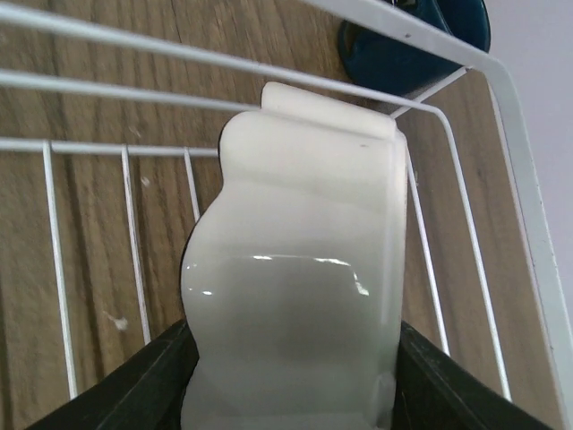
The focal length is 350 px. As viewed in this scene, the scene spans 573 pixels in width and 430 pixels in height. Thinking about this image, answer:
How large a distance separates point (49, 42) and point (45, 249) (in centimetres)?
9.5

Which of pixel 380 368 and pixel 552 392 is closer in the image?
pixel 380 368

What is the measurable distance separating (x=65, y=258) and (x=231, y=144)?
109 millimetres

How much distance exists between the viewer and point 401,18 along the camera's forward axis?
0.126 m

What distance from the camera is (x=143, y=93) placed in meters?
0.181

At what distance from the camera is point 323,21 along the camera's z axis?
283mm

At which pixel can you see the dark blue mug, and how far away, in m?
(387, 64), 0.262 m

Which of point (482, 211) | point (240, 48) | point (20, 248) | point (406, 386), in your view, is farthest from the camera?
point (482, 211)

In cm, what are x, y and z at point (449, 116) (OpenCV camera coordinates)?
(18.8, -11.3, 39.5)

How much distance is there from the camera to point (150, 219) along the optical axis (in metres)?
0.174

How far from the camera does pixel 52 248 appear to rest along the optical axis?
0.147 m

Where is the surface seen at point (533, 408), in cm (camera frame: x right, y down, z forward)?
(28.9, 22.5, 40.3)

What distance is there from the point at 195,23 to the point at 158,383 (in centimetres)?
20.6

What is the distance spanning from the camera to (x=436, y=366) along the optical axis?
2.59 inches

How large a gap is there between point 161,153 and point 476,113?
0.419 meters

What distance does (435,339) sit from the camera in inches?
12.08

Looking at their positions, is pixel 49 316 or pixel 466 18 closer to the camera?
pixel 49 316

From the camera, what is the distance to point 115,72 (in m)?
0.175
